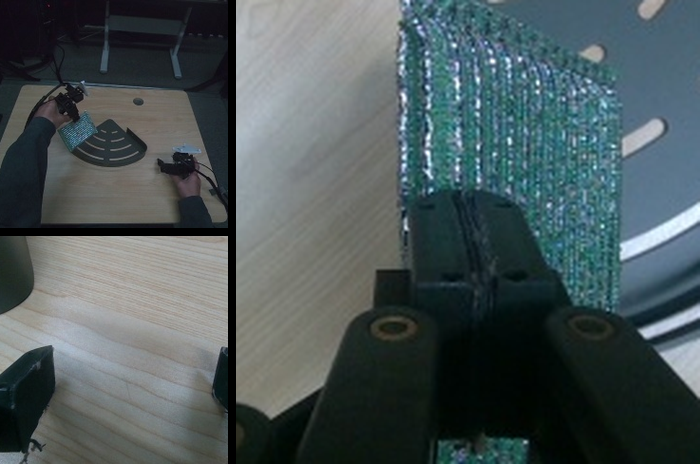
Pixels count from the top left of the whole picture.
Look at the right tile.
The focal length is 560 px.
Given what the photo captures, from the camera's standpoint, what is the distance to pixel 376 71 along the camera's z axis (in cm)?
23.3

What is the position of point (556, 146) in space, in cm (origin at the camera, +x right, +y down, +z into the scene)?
(2.5, -2.5, 16.9)

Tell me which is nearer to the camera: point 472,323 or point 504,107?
point 472,323

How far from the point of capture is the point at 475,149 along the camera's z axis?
136 millimetres

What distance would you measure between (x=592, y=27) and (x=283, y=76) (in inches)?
5.15

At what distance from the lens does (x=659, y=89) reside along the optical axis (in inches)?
9.55

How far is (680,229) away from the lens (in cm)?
24.7

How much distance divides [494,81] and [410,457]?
110mm

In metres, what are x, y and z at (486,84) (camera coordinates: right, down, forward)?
(0.004, -0.037, 0.142)

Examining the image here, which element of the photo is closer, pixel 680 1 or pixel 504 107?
pixel 504 107

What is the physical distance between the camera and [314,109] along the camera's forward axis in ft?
0.759

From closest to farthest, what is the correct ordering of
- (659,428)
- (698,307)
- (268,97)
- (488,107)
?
(659,428)
(488,107)
(268,97)
(698,307)

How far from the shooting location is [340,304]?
9.35 inches

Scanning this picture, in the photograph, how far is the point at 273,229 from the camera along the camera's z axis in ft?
0.764

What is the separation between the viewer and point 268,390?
237mm

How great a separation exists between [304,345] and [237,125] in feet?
0.325

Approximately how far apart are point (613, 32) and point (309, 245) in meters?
0.155
